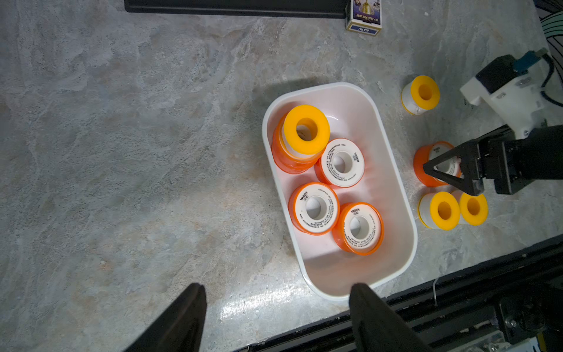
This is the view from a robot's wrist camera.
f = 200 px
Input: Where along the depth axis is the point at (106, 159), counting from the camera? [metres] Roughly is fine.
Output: around 0.26 m
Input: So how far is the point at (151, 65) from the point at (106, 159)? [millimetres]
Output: around 140 mm
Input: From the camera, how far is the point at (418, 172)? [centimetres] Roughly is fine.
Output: around 33 cm
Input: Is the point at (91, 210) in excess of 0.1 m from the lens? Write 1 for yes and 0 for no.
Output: 1
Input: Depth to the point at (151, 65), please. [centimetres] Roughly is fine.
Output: around 29 cm
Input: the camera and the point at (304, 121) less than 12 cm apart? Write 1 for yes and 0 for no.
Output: 0
